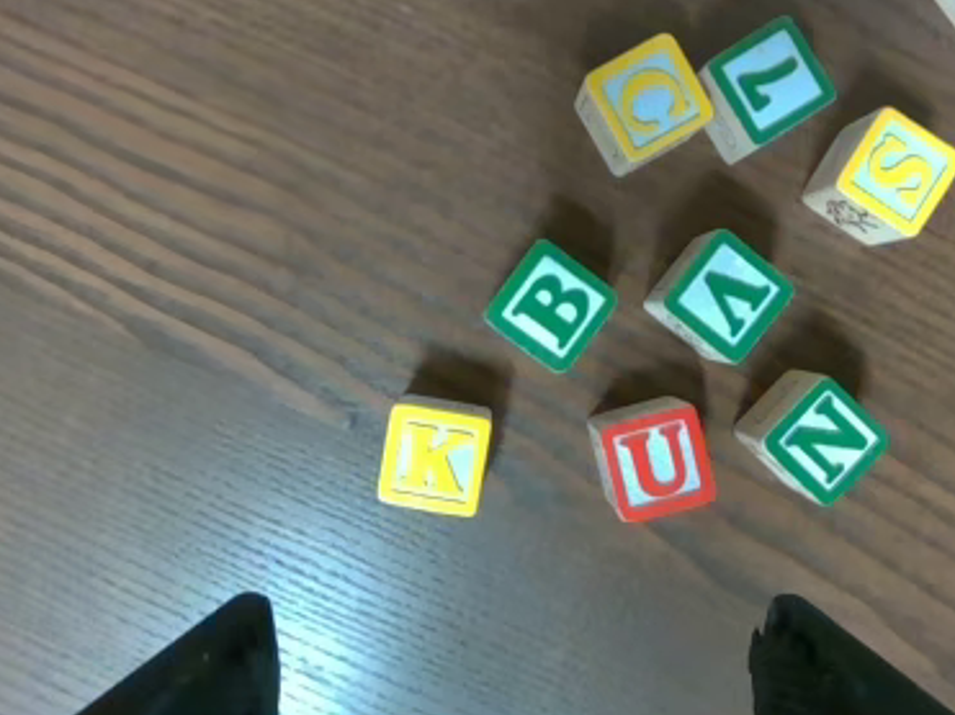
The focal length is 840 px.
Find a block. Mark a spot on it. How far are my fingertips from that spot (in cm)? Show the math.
Where the fingertips would meet: at (502, 644), depth ≈ 9.5 cm
Block: at (644, 104), depth ≈ 24.7 cm
Ahead = object depth − fingertip depth = 24.7 − 9.5 = 15.2 cm
Right of the fingertips ≈ 4.0 cm
Down from the fingertips ≈ -10.6 cm
Total distance = √(ahead² + right² + down²) = √(15.2² + 4.0² + (-10.6)²) = 19.0 cm
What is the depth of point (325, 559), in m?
0.279
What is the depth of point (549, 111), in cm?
27.6
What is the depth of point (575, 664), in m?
0.283
